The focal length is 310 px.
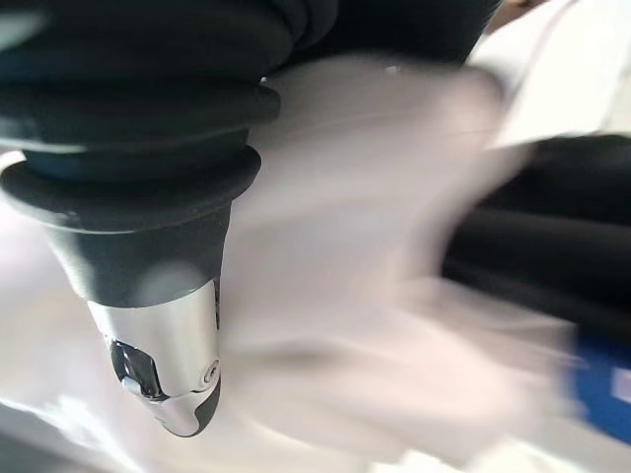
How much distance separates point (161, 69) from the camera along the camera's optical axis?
0.052 metres

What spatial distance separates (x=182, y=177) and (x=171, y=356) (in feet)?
0.206

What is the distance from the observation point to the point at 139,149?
57 millimetres

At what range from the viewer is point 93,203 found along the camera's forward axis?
0.064 metres

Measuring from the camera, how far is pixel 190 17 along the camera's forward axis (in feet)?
0.163

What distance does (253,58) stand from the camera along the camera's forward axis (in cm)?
6.4

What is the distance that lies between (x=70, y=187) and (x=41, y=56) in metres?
0.028

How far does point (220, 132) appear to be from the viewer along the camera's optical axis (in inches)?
2.55

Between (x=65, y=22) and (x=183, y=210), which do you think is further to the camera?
(x=183, y=210)

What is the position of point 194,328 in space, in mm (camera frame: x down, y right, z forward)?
(25, -35, 101)

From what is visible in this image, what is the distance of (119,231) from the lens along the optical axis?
6.9 centimetres

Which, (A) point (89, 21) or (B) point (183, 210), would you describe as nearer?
(A) point (89, 21)

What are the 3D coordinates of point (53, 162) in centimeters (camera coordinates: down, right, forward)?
(-1.8, -5.0, 6.2)

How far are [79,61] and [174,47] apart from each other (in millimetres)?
14

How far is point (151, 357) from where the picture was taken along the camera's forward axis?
102mm

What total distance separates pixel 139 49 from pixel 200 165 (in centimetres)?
2.5

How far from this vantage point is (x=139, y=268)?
8.0 centimetres

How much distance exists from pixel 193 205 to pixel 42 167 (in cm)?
3.1

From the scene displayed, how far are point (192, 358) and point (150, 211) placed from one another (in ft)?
0.195

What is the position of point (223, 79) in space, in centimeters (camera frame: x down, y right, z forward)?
(-3.4, -1.6, 6.2)
